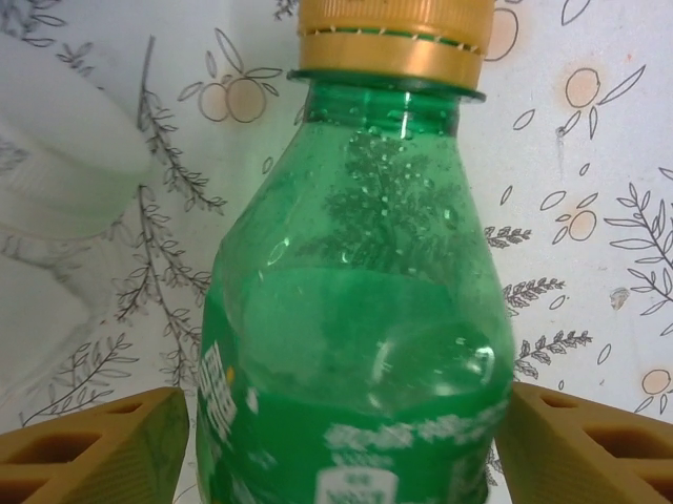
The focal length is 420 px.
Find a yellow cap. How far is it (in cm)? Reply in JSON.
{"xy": [424, 39], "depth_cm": 5.9}
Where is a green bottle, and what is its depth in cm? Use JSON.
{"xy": [355, 372], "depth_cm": 6.1}
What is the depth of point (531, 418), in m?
0.075
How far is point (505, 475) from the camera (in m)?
0.086
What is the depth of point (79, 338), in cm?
12.4
